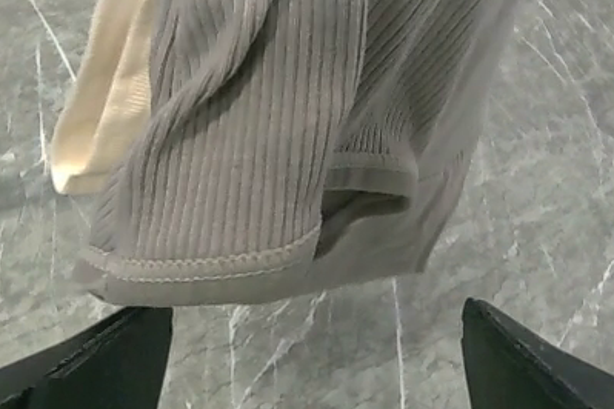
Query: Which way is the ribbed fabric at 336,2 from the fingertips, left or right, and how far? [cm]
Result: Right 0.5 centimeters.
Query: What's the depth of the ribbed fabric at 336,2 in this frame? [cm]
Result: Approximately 10.4 centimeters.
